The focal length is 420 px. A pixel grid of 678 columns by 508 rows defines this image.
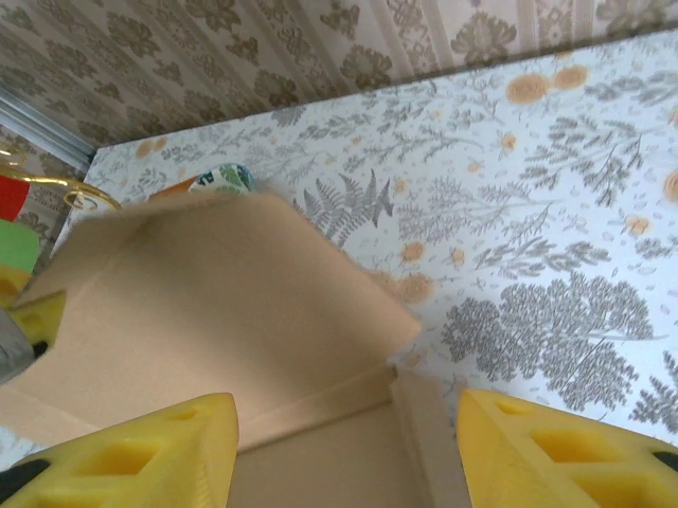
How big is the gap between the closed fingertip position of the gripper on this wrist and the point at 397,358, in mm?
295

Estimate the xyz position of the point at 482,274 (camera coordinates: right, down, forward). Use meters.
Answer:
(0.127, 0.019, 0.375)

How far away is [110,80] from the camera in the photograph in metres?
0.633

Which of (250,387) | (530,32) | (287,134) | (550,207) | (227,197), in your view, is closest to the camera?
(227,197)

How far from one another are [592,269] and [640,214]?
60 mm

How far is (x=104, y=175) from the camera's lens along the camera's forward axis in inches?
29.51

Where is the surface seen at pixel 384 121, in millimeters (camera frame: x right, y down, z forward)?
(51, -161, 501)

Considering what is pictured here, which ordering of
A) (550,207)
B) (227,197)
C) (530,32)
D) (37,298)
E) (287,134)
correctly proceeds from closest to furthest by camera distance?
(227,197), (37,298), (550,207), (530,32), (287,134)

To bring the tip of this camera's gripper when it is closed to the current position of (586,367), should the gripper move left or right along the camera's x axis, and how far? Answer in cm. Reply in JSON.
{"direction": "right", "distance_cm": 18.5}

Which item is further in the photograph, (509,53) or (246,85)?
(246,85)

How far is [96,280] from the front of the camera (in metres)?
0.224

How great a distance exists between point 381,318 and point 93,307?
166mm

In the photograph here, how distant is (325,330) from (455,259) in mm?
197

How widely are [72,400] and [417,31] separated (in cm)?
47.9

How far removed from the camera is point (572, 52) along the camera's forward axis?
16.69 inches

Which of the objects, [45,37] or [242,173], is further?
[45,37]

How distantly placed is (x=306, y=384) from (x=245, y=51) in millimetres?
442

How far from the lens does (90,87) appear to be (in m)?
0.656

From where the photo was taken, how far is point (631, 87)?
38.2cm

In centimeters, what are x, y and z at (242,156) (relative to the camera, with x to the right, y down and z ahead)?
(-14.4, -14.0, 59.4)

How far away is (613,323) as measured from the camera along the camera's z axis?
31.5 centimetres

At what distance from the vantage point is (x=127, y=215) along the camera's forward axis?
171mm

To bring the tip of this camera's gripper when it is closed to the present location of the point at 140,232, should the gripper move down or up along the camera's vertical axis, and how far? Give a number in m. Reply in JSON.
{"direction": "up", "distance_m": 0.046}

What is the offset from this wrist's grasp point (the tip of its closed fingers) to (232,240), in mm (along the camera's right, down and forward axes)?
(-53, -42, 104)

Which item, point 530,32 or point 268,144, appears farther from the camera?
point 268,144

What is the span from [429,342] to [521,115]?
0.250 m

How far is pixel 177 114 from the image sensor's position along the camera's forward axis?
0.683 meters
